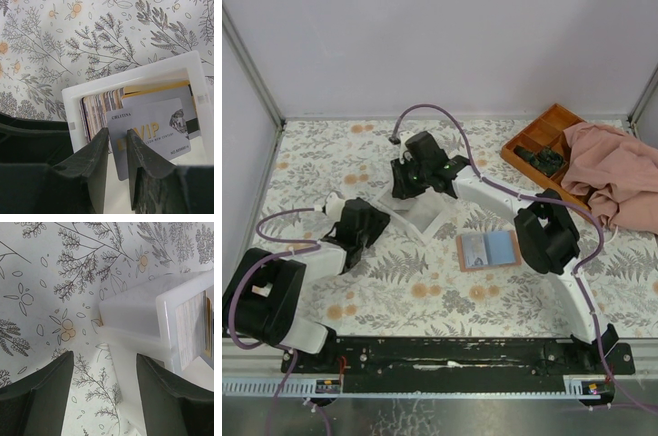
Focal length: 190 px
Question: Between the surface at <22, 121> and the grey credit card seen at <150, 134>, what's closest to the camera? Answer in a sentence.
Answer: Of the two, the surface at <22, 121> and the grey credit card seen at <150, 134>, the one nearest the camera is the grey credit card seen at <150, 134>.

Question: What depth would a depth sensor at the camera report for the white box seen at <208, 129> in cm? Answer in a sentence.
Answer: The white box seen at <208, 129> sits 13.7 centimetres from the camera.

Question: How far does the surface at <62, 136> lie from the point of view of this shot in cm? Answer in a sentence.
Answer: The camera sees the surface at <62, 136> at a depth of 18.3 centimetres.

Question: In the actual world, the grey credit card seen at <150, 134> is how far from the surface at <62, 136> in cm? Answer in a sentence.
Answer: A straight line from the grey credit card seen at <150, 134> to the surface at <62, 136> would be 8.4 centimetres long.

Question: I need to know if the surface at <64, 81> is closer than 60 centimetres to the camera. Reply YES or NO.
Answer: YES.

